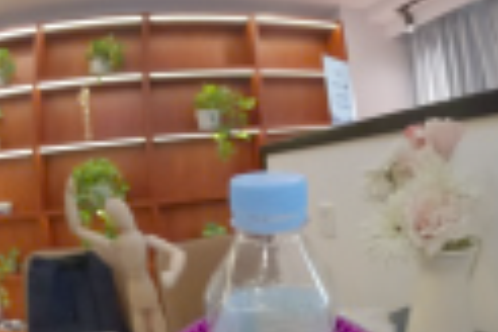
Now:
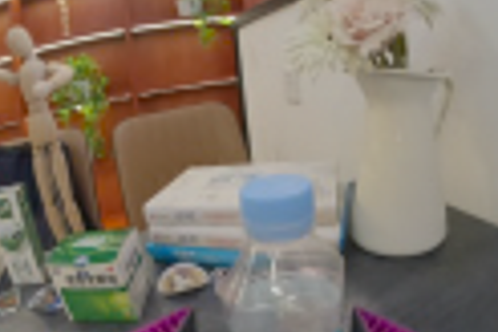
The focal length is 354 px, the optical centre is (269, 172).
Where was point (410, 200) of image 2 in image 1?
out of view
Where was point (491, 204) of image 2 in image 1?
out of view
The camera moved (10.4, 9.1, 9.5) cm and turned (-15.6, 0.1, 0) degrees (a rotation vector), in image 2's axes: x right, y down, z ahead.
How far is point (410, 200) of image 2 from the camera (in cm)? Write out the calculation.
Same point in image 1: out of view, so can't triangulate
Depth by eye ≈ 36.4 cm
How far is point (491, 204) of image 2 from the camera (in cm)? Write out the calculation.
Same point in image 1: out of view, so can't triangulate
Depth by eye ≈ 41.4 cm
